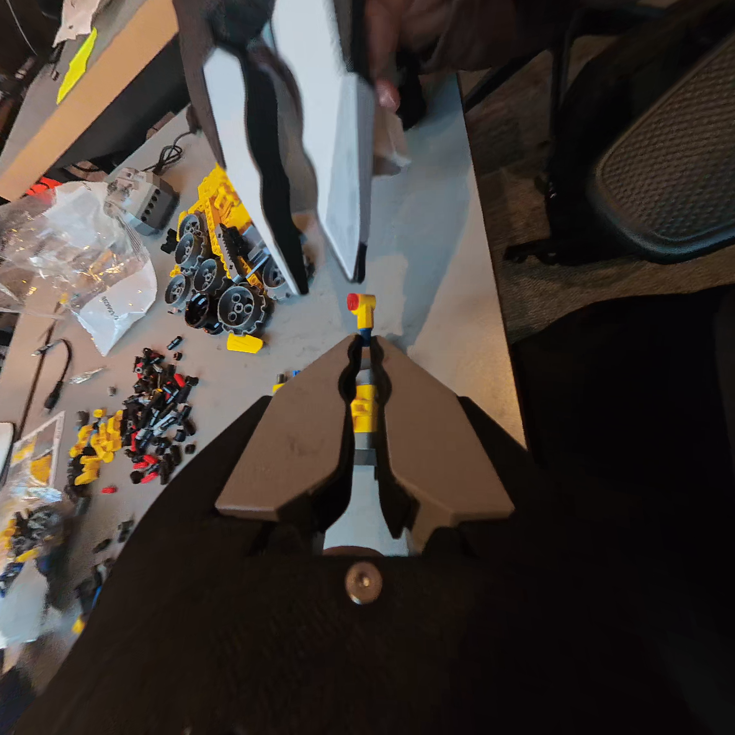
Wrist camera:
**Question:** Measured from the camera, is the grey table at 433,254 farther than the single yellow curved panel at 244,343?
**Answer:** No

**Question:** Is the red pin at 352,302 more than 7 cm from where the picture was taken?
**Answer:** Yes

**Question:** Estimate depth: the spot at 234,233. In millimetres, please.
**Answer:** 242 mm

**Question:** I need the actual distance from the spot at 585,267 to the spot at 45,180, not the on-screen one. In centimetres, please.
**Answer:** 113.4 cm

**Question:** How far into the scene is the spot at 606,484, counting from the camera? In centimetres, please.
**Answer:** 19.4 cm

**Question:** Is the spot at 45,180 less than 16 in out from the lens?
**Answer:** No

